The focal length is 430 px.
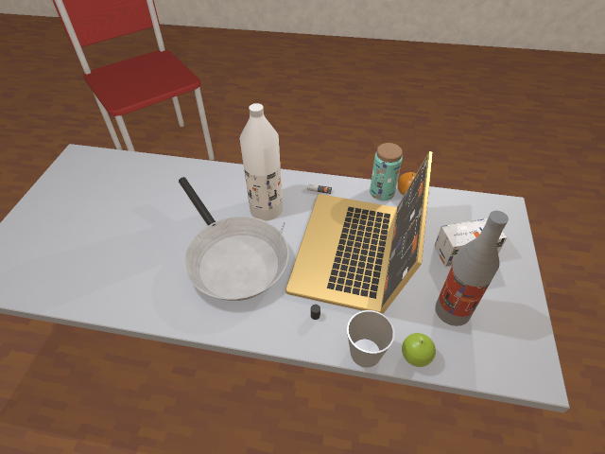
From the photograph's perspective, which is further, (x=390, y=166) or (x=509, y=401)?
(x=390, y=166)

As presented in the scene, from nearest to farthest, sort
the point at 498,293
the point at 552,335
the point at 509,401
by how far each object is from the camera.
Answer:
the point at 509,401 → the point at 552,335 → the point at 498,293

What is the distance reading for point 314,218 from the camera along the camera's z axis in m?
1.11

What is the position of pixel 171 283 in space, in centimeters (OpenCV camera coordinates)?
(-30.3, 13.0, 99.2)

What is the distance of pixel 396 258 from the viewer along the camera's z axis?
940 mm

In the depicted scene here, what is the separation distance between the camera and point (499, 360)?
86.3cm

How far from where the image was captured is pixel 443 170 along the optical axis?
2.26m

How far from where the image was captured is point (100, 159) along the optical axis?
4.230ft

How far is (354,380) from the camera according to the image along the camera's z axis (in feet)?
5.00

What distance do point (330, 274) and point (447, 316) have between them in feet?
0.88

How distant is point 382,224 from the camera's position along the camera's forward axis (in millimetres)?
1090

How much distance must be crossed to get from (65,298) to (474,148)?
213.3 centimetres

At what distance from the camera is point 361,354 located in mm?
796

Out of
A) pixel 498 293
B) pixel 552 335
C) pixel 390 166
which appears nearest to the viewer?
pixel 552 335

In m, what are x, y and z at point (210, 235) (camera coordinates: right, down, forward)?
(-0.226, 0.022, 1.054)

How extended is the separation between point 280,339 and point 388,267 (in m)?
0.30

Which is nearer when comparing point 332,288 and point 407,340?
point 407,340

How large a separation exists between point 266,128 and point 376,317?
0.46 meters

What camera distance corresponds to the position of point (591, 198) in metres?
2.12

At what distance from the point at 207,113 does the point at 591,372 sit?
2.30 m

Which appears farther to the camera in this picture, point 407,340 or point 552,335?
point 552,335

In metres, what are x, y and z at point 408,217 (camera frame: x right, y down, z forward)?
(0.237, -0.022, 0.958)

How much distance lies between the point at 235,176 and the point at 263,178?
24.8cm
